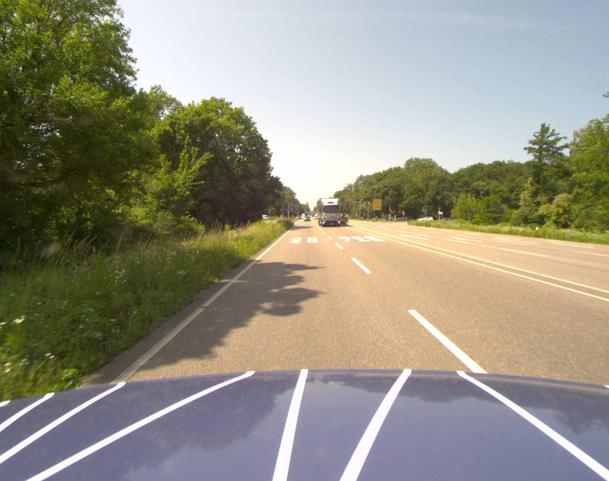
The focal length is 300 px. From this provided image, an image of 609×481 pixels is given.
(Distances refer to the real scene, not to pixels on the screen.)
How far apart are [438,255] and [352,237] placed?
9.71 meters

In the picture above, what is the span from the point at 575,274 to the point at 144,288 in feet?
36.4

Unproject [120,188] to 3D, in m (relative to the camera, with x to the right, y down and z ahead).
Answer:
(-8.70, -2.49, 14.19)

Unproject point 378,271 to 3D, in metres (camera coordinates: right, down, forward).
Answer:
(2.10, 0.87, 8.83)

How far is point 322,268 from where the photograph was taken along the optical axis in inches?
381

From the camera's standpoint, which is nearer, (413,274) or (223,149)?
(413,274)

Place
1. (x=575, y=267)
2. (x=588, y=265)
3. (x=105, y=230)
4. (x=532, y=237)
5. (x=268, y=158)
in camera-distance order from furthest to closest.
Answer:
(x=268, y=158), (x=532, y=237), (x=105, y=230), (x=588, y=265), (x=575, y=267)

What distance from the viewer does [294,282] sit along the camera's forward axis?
25.5 feet

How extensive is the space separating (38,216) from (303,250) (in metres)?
12.5

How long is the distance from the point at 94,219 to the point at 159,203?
6.44 m

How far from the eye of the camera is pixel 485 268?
30.9 feet

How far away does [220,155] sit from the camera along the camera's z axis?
97.2 feet

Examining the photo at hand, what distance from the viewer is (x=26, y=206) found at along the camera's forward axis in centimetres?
1134

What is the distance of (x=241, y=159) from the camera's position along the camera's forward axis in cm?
3833

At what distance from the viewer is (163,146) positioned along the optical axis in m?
28.0

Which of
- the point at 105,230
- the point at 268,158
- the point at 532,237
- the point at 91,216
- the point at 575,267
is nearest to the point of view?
the point at 575,267

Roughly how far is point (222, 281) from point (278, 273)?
1.58 metres

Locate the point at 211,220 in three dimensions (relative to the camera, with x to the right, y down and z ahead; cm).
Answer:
(-940, -208, 3048)

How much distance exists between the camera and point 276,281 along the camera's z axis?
7.88 metres

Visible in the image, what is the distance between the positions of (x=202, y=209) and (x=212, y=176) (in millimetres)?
4687

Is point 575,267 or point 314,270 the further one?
point 575,267

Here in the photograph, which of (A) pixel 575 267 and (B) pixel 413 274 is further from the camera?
(A) pixel 575 267

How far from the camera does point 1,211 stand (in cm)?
1092
